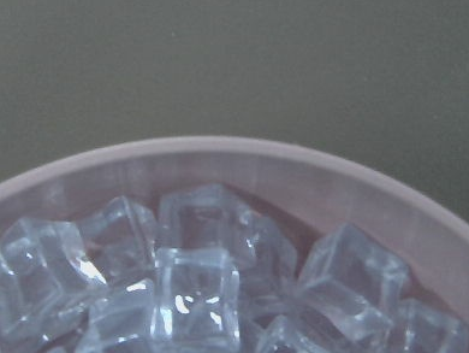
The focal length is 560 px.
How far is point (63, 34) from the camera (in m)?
0.23
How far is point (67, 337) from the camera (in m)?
0.15
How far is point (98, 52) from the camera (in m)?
0.23
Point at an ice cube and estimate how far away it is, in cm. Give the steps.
Position in the image: (118, 234)
Edges: (108, 203), (139, 279)
Size in pixels = √((139 − 108)² + (279 − 203)²) = 82 px
Physical size ≈ 2.3 cm
Distance from the camera = focal length × physical size ÷ size in pixels = 560 × 2.3 ÷ 82 = 15.7 cm
